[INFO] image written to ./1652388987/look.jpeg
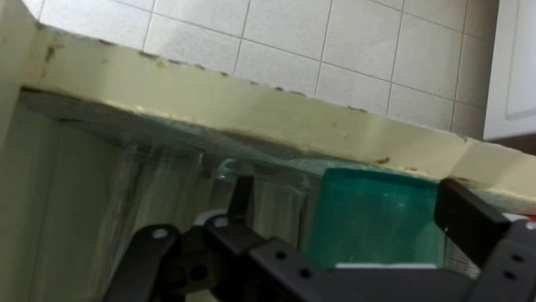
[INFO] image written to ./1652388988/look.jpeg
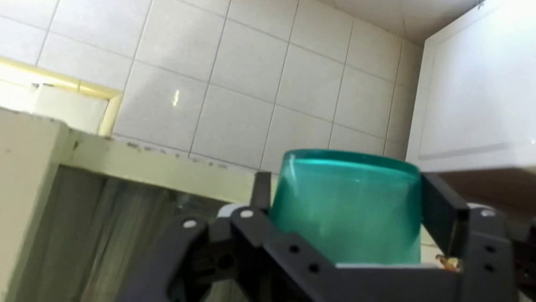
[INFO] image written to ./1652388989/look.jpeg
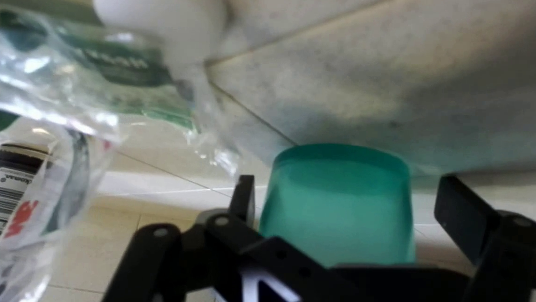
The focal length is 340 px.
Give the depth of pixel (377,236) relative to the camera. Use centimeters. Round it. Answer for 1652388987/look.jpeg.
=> 15 cm from the camera.
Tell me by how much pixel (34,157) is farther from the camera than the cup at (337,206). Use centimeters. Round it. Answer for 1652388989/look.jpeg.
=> 9 cm farther.
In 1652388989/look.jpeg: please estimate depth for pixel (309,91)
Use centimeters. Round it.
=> 10 cm.
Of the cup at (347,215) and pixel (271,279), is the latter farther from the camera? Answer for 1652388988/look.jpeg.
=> No
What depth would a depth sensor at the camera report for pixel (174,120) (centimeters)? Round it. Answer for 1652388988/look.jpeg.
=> Around 52 cm.
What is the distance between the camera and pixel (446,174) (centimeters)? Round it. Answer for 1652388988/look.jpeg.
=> Around 47 cm.
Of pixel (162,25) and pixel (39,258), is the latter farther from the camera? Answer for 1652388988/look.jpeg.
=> No
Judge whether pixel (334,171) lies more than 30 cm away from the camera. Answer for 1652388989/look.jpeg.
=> No
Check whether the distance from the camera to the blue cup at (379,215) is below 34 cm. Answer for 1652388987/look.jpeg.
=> Yes
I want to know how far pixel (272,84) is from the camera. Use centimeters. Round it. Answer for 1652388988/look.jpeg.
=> Roughly 56 cm.
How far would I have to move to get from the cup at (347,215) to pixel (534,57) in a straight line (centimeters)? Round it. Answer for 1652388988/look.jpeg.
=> Approximately 38 cm.
